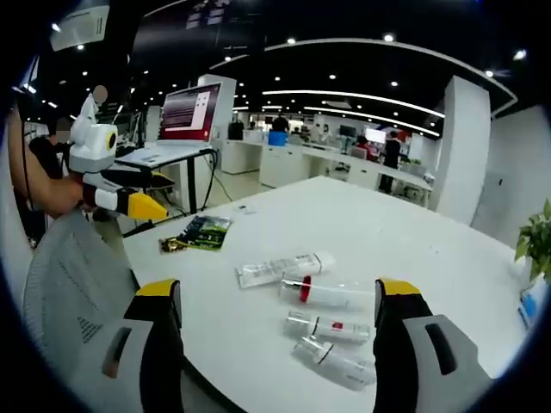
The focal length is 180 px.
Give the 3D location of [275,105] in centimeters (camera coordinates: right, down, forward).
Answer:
(-3.8, -312.2, 524.2)

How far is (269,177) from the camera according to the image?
3.132m

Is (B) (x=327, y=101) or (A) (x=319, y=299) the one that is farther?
(B) (x=327, y=101)

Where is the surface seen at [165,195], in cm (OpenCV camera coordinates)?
(-138.3, -8.8, 196.1)

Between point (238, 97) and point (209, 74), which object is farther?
point (238, 97)

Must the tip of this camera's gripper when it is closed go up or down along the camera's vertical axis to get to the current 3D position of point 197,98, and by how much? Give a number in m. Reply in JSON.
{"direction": "up", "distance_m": 0.443}

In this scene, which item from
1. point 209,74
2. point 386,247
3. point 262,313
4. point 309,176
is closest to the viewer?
point 262,313

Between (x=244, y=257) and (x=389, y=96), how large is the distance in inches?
207.22

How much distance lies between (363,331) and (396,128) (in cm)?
649.2

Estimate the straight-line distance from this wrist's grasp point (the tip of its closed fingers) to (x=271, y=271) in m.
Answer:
0.190

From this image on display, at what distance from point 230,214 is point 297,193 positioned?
35.1cm

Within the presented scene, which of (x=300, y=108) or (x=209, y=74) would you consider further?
(x=300, y=108)

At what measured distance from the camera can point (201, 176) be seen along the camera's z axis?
197.3 centimetres

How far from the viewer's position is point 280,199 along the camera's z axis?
2.284 feet

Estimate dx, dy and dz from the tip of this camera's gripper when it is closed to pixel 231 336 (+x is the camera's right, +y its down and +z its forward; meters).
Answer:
(-0.073, 0.126, 0.064)

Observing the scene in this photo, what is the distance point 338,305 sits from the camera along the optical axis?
0.255m

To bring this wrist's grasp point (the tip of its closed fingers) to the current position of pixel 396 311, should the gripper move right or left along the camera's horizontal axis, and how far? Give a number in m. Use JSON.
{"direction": "right", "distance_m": 0.045}

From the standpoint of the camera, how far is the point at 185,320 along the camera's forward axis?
0.650ft

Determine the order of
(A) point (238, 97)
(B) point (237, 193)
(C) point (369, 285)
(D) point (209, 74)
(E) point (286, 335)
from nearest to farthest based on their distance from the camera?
(E) point (286, 335) < (C) point (369, 285) < (B) point (237, 193) < (D) point (209, 74) < (A) point (238, 97)

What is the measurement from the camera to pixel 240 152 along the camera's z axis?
143.75 inches

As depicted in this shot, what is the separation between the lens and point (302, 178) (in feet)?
9.692

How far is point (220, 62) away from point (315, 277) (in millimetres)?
4659

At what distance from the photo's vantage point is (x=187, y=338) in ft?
0.563

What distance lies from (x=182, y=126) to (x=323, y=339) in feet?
2.454

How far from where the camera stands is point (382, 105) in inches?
178.42

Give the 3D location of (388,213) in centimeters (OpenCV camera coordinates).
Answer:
(48.0, 4.7, 67.8)

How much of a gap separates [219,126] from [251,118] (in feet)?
4.803
